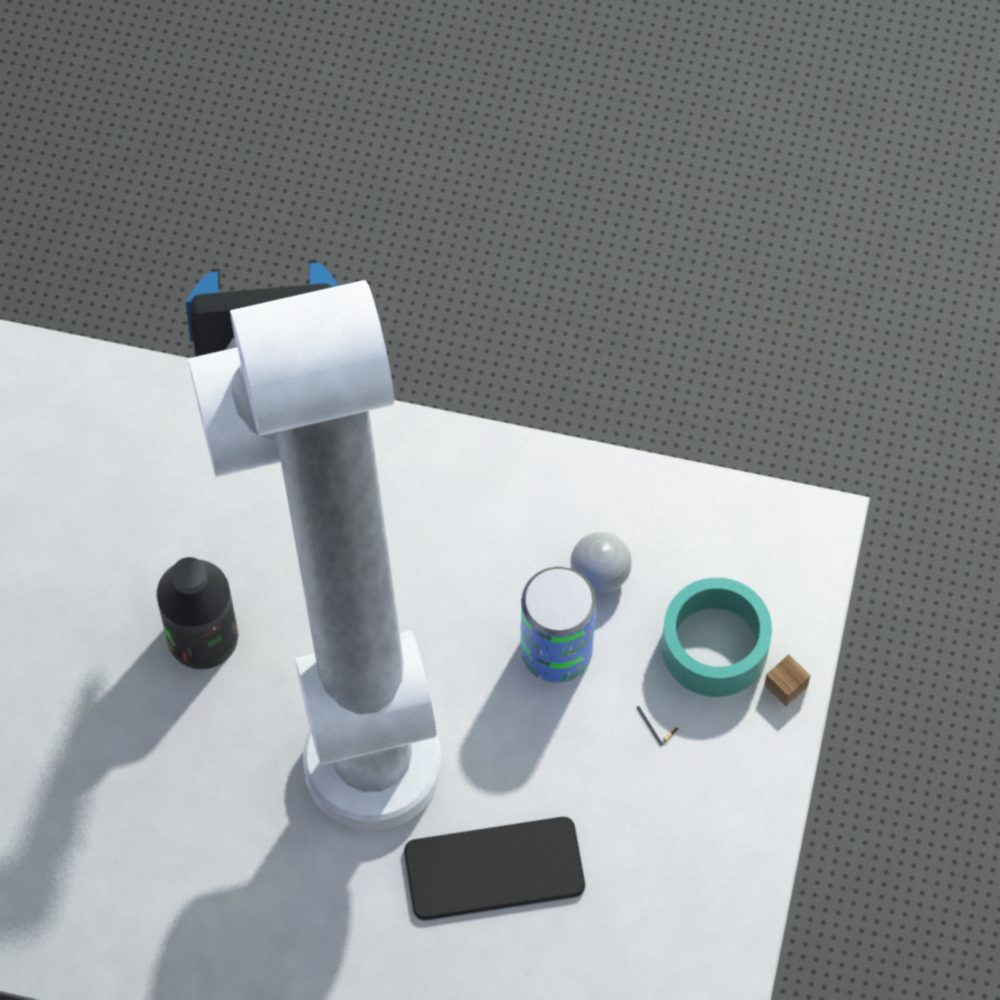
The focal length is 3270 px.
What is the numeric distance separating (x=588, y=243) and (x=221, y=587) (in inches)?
53.06

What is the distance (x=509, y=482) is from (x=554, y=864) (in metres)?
0.377

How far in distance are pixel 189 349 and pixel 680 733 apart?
1.300 metres

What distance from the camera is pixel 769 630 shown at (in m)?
2.937

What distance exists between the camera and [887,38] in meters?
4.243

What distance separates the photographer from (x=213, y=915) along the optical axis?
2.878 meters

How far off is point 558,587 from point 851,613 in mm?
1105

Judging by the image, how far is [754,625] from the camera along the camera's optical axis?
2971mm

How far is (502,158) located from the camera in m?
4.169

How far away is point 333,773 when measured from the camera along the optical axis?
2.895 m

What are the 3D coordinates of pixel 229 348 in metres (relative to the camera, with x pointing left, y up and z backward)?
(0.213, 0.119, -2.575)

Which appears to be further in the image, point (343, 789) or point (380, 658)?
point (343, 789)

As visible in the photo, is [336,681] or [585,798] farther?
[585,798]

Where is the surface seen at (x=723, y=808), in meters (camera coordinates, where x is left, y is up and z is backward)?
(-0.200, -0.275, -2.919)

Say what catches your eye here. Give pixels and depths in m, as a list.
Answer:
- phone (494,868): 2.887 m
- ball (602,561): 2.957 m

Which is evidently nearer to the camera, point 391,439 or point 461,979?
point 461,979

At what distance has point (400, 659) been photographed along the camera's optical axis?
8.904 ft

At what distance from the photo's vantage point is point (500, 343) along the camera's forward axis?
4.061 m
